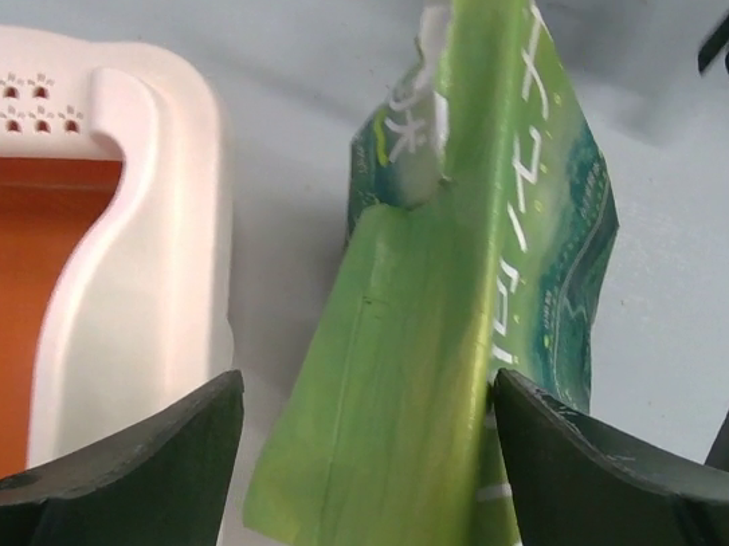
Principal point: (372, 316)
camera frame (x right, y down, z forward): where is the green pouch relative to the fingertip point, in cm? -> (3.1, -4.7, -0.5)
